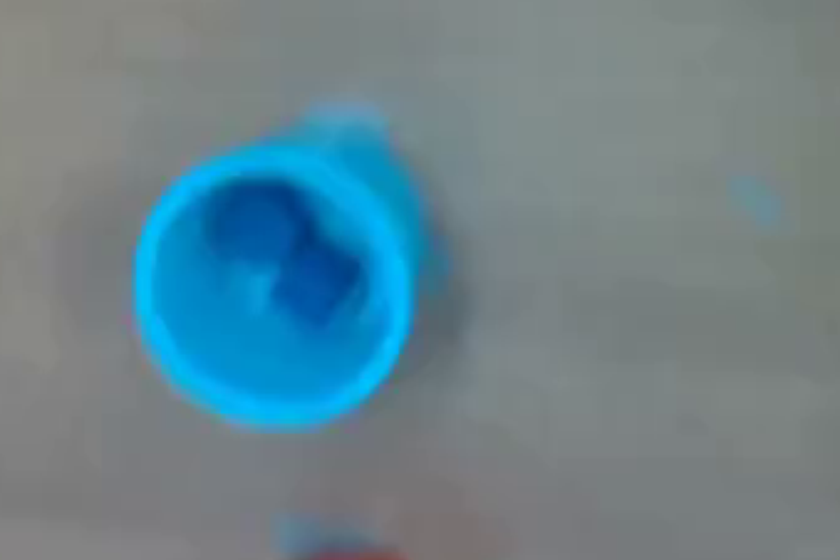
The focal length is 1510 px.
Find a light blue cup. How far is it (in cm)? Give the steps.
Position in the image: (278, 266)
Edge pixels: (141, 339), (424, 231)
Span in pixels = sqrt((424 - 141)^2 + (339 - 231)^2) = 303 px
Real span: about 10.8 cm
Distance = focal length * real span / span in pixels = 1510 * 10.8 / 303 = 53.8 cm
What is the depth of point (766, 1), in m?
0.551
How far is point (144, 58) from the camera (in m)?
0.586
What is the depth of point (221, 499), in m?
0.636
